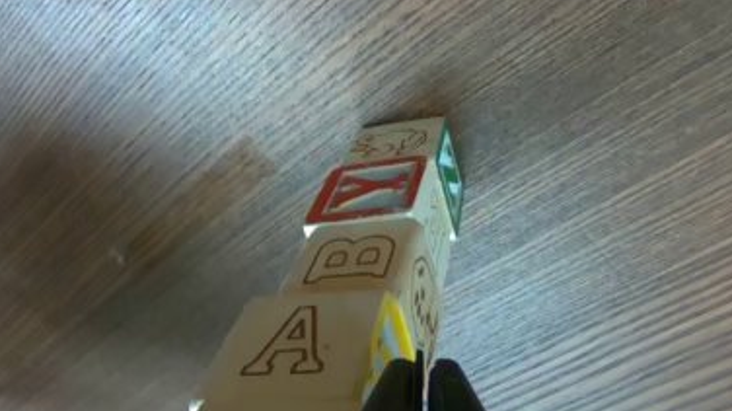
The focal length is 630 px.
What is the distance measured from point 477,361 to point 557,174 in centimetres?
9.3

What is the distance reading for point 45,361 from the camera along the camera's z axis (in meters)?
0.322

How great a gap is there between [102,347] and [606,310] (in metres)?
0.225

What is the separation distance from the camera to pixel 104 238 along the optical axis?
0.882 feet

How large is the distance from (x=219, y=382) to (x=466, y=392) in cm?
5.5

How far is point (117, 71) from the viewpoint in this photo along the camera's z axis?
224 millimetres

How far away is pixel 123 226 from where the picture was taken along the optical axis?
0.263 metres

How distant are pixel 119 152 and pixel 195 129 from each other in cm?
3.4

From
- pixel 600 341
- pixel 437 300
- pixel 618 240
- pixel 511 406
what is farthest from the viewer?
pixel 511 406

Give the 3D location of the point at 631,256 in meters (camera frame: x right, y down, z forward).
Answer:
(0.094, 0.018, 0.217)

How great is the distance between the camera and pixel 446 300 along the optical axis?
246 mm

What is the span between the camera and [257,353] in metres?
0.122

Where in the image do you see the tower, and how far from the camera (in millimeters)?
[363,260], 146 millimeters

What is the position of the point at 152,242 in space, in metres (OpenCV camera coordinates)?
(-0.085, 0.014, 0.264)

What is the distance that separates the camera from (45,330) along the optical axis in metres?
0.309

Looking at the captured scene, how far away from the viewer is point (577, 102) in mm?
191

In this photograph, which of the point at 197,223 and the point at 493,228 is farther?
the point at 197,223

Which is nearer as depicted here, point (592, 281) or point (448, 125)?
point (448, 125)
